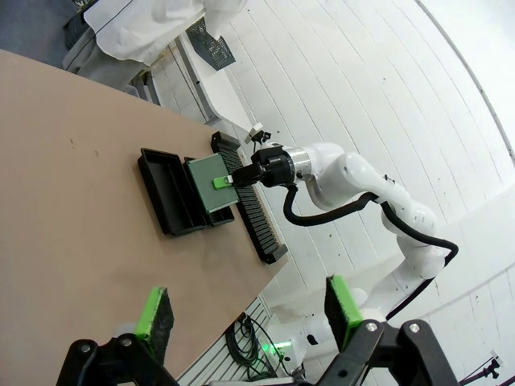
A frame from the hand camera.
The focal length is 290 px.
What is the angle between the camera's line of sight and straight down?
73°
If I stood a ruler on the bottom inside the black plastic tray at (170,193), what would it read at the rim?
3 cm
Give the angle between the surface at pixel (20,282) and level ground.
0°
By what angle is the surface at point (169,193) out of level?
1°
